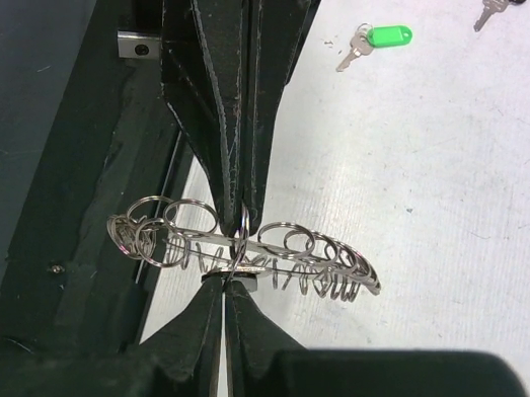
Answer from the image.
To push the small key at [360, 47] away from the gripper, which side of it should your hand go on, left or right, as seen from the camera?
Left
On a centred gripper, which side is a bumper pad against the small key at [360, 47] least needed, right or left?
Left
Does hugging the right side of the frame give less or more clearance from the green key at [382, 36] than hugging the left side?
Less
